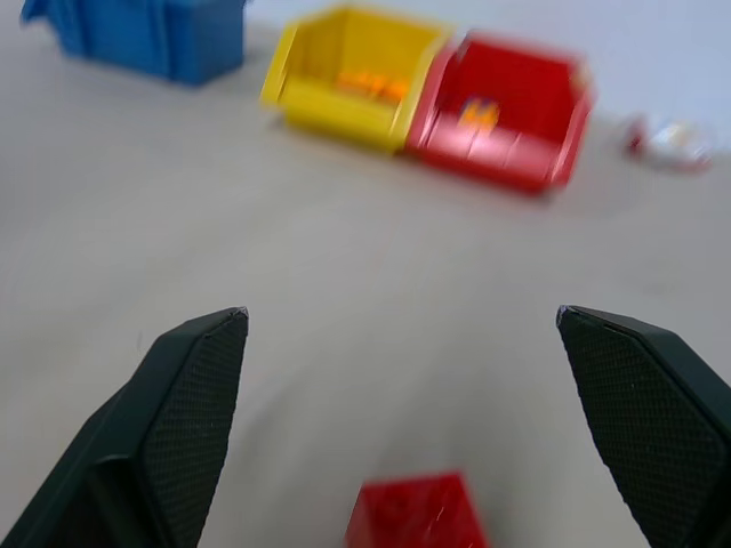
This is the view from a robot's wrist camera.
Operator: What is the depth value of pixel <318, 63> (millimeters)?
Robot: 422 mm
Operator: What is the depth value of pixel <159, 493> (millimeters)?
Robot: 60 mm
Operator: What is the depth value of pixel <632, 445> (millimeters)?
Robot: 75 mm
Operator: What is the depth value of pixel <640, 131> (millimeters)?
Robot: 483 mm
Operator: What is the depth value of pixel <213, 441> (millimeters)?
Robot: 78 mm
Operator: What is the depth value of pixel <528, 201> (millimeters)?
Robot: 340 mm
